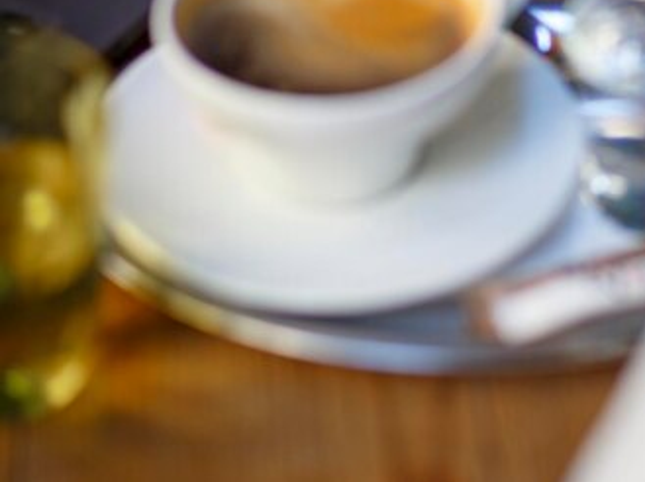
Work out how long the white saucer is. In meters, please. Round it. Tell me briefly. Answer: 0.14 m, roughly.
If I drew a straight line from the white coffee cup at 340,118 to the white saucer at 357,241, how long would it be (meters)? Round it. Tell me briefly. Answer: Somewhere around 0.04 m.
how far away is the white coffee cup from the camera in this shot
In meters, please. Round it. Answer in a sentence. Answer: It's about 0.60 m away.
